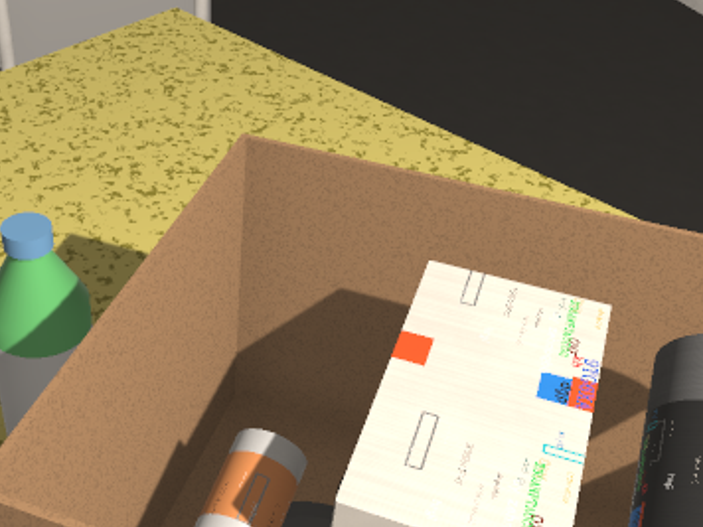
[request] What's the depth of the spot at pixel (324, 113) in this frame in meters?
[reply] 1.074 m
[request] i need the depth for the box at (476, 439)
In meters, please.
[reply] 0.446 m
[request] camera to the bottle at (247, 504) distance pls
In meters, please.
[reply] 0.486 m
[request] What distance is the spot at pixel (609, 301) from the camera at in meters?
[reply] 0.574 m
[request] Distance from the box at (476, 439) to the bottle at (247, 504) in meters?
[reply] 0.125 m
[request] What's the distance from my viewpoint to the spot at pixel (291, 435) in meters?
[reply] 0.681 m
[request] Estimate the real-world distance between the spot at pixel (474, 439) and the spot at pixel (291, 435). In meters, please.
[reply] 0.259 m
